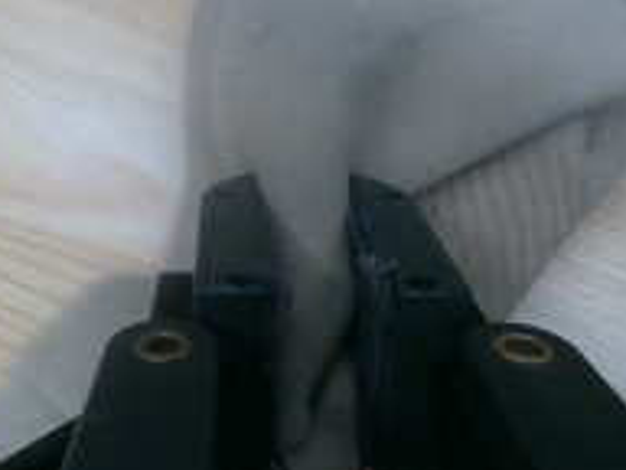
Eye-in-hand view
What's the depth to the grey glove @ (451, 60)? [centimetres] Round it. The grey glove @ (451, 60) sits about 11 centimetres away.
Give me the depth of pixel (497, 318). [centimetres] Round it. 11 centimetres.
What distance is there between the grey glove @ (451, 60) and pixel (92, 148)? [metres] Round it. Roughly 0.07 metres in a straight line.
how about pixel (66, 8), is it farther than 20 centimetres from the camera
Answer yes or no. No.
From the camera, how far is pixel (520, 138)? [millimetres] Close to 109 millimetres.
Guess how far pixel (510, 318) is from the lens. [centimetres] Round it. About 11 centimetres from the camera.
